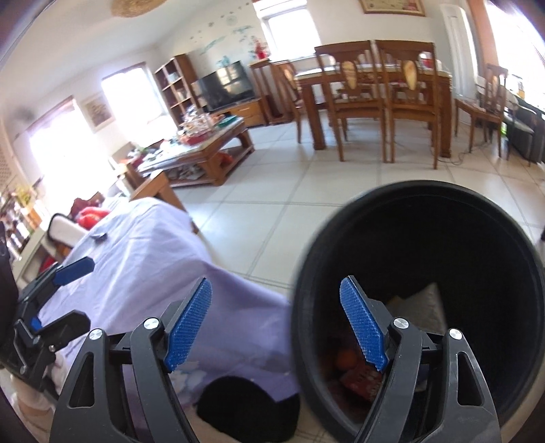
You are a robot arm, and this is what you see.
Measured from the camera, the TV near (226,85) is 117.7 inches away.
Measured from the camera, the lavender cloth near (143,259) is 10.1 inches away.
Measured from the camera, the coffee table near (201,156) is 71.1 inches away.
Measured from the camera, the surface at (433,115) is 42.2 inches away.
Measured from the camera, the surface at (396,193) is 7.9 inches away.
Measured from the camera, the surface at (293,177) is 67.4 inches away.
